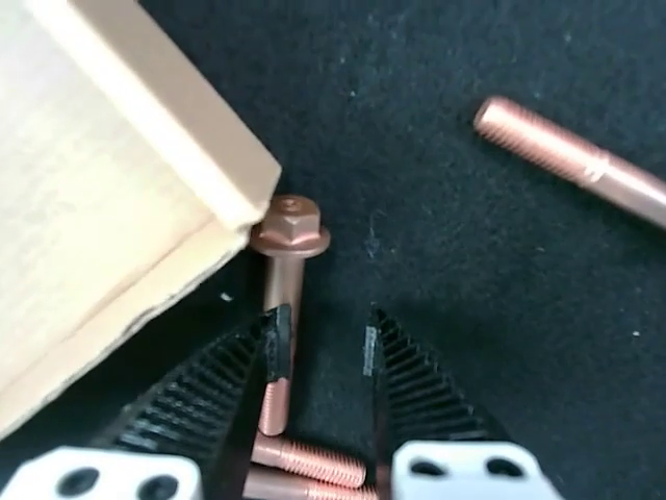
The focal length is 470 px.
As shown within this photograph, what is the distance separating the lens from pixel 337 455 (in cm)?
15.4

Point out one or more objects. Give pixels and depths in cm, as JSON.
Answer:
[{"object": "loose bolt", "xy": [572, 157], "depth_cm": 10.7}, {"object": "cardboard box", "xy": [116, 197], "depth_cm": 12.0}]

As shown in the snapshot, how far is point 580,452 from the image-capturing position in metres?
0.151

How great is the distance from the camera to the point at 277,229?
0.378 ft

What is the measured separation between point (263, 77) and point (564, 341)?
0.351 ft

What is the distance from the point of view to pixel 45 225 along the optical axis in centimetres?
12.3

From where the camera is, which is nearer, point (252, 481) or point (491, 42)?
point (491, 42)

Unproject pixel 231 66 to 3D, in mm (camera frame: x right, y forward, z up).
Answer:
(-21, 106, 39)

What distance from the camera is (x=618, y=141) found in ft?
0.357

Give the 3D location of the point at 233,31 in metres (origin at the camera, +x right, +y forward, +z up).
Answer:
(-0.019, 0.103, 0.046)

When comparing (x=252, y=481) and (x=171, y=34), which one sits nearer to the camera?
(x=171, y=34)

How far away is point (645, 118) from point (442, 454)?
0.286 feet

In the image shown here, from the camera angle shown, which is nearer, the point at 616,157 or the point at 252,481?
the point at 616,157

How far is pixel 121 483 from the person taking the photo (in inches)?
2.84

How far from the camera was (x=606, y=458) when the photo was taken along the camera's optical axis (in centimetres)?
15.2

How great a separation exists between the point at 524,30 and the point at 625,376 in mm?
102

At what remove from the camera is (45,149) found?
0.115 meters

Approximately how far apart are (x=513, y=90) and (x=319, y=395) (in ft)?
0.326
